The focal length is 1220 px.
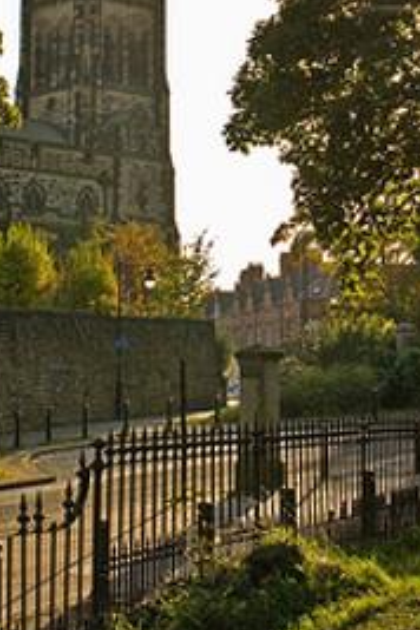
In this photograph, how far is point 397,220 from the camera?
676 inches

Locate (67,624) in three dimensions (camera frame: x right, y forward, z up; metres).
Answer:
(-0.99, 8.80, -2.13)

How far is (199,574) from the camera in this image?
9.52 m

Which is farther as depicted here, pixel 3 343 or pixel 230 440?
pixel 3 343

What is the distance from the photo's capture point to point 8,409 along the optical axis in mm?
34921

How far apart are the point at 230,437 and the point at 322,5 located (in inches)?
263

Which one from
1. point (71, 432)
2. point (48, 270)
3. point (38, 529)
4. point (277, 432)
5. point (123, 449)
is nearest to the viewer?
point (38, 529)

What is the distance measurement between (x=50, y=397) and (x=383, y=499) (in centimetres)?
2507

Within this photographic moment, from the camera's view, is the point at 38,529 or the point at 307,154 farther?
the point at 307,154

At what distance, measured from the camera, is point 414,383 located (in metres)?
34.2

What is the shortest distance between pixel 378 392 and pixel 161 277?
102 ft

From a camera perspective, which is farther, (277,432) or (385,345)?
(385,345)

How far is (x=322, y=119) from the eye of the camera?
50.2 ft

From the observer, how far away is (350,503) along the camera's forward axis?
1344cm

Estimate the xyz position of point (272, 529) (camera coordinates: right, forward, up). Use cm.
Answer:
(52, 1040, -176)

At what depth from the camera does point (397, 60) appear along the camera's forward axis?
14097mm

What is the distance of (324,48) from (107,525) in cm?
795

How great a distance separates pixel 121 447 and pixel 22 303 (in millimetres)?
40045

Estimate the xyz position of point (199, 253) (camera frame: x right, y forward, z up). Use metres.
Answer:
(-0.61, 70.18, 3.54)

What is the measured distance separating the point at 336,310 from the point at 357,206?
3.97 meters

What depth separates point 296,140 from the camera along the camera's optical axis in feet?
52.1

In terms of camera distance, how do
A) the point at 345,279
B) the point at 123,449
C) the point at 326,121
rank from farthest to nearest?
the point at 345,279 > the point at 326,121 > the point at 123,449

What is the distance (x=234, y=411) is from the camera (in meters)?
37.1
